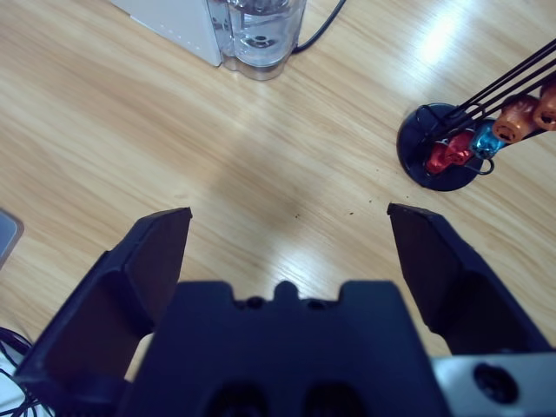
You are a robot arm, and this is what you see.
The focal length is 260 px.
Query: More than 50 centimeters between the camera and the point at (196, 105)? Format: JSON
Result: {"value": false}
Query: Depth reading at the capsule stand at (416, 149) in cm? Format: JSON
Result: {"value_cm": 31.3}
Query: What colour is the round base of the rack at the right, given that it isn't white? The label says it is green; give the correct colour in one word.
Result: Black
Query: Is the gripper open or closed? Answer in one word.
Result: Open
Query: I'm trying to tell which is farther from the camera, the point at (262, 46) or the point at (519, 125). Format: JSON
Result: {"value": "point at (262, 46)"}
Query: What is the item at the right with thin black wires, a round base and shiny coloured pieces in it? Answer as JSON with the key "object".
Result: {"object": "coffee capsule holder"}
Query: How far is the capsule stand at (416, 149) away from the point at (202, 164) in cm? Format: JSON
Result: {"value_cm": 25.7}
